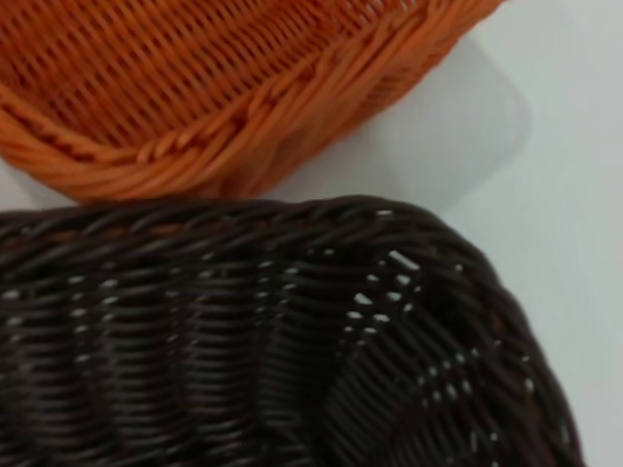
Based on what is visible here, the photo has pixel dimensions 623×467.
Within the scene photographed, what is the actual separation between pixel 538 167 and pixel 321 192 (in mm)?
102

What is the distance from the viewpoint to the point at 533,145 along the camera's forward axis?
327 millimetres

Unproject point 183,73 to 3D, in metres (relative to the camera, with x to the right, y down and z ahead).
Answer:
(-0.053, -0.067, 0.299)

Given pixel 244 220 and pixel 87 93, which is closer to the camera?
pixel 244 220

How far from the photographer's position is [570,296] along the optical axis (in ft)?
0.96

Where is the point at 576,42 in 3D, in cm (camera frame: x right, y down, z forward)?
(13.6, -9.8, 36.4)

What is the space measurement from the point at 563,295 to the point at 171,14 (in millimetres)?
206

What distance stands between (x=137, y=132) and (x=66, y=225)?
0.399 feet

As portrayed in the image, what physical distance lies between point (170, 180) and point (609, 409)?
0.19 metres

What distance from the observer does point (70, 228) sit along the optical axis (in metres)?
0.17

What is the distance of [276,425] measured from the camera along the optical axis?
24.1 centimetres

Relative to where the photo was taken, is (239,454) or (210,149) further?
(239,454)

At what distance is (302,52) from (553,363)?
16.8 centimetres

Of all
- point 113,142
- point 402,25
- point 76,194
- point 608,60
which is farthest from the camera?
point 608,60

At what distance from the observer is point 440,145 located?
0.32 meters

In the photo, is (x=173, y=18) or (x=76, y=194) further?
(x=173, y=18)

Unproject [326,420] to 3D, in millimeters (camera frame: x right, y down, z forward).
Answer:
(5, 63, 240)

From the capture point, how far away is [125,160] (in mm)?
179

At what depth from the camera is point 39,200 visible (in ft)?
0.90

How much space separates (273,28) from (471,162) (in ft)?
0.35

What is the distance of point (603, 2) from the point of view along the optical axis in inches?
15.01

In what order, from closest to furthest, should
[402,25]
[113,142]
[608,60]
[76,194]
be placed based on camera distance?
[76,194] < [402,25] < [113,142] < [608,60]

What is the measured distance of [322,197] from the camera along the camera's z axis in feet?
0.97
